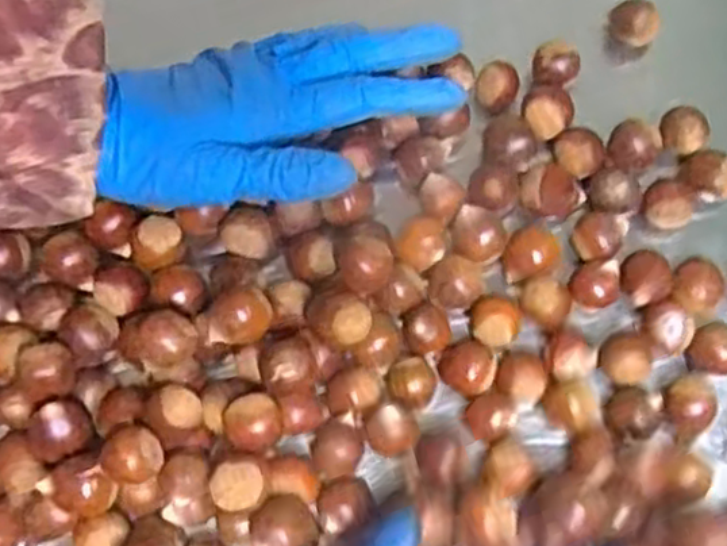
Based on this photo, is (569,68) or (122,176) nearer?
(122,176)

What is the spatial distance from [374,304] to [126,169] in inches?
4.28

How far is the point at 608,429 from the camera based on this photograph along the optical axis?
37.2 centimetres

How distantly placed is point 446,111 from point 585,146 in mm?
61

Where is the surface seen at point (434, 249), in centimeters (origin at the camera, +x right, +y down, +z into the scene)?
(3.0, -1.0, 39.0)

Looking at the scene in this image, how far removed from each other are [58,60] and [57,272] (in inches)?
3.78

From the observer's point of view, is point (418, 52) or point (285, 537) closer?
point (285, 537)

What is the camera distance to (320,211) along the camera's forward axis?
1.291 ft

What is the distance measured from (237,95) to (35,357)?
0.412 feet

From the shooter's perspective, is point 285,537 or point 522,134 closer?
point 285,537

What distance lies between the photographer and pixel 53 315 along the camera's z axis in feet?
1.278

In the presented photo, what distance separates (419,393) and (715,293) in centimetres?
13.1

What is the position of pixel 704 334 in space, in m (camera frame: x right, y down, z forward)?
(0.139, 0.025, 0.376)

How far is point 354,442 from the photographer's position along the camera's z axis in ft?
1.223

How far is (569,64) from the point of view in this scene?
0.410m

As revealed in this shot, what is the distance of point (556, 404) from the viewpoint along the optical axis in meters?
0.369

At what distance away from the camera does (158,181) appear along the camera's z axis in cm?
36.2

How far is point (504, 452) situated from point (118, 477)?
0.143 metres

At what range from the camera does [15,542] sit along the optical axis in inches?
14.66

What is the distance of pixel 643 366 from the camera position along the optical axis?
0.372 m

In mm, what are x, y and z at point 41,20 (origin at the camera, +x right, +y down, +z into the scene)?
(-112, -88, 341)
